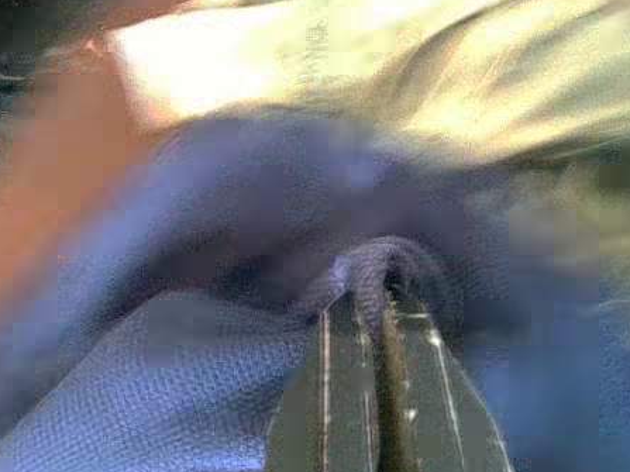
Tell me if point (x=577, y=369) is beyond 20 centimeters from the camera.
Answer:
no
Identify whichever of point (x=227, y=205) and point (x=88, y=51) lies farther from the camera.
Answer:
point (x=88, y=51)
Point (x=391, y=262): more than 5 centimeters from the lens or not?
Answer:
yes
